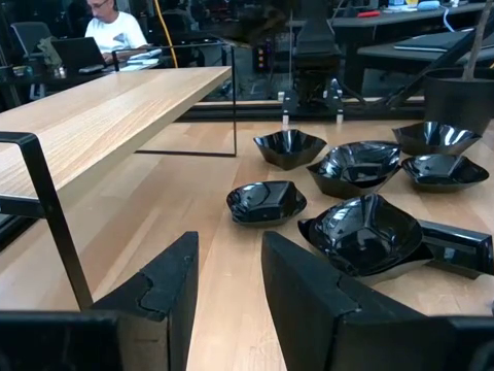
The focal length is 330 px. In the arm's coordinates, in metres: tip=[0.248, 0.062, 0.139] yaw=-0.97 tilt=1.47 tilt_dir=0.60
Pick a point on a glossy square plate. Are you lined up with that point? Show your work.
Glossy square plate: pixel (288, 147)
Going straight down, the gripper lands: below the image
Gap right in the image ~ 0.115 m
Gap up in the image ~ 0.392 m
Image right, in the arm's axes = (cos(yaw), sin(yaw)) = (cos(-0.97), sin(-0.97)) = (0.565, -0.825)
Image up, in the arm's axes = (-sin(yaw), cos(yaw)) = (0.825, 0.565)
Move = gap right * image right + gap up * image up = 0.115 * (0.565, -0.825) + 0.392 * (0.825, 0.565) = (0.388, 0.127) m
Goal = tip + move = (0.248, 0.062) + (0.388, 0.127) = (0.636, 0.189) m
Distance to move = sqrt(0.388**2 + 0.127**2) = 0.408 m
Lined up (within 0.02 m)? 0.408 >= 0.02, so no
